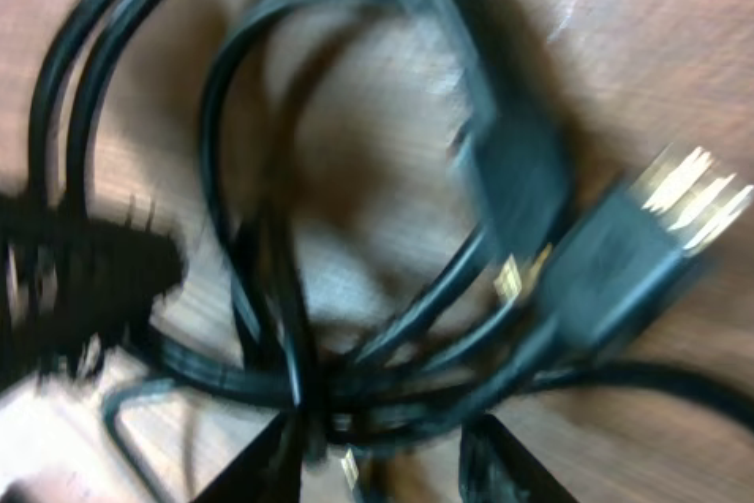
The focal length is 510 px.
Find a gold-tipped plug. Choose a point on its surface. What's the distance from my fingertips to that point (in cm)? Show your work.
Where the fingertips would meet: at (389, 436), depth ≈ 9.5 cm
Gold-tipped plug: at (696, 195), depth ≈ 7.8 cm
Forward = object depth - fingertip depth = 7.8 - 9.5 = -1.7 cm
Right of the fingertips ≈ 4.7 cm
Down from the fingertips ≈ -4.3 cm
Straight-line distance = sqrt(forward^2 + right^2 + down^2) = sqrt((-1.7)^2 + 4.7^2 + (-4.3)^2) = 6.6 cm
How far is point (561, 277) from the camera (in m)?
0.084
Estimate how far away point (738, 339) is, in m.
0.081
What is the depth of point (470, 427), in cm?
10.5
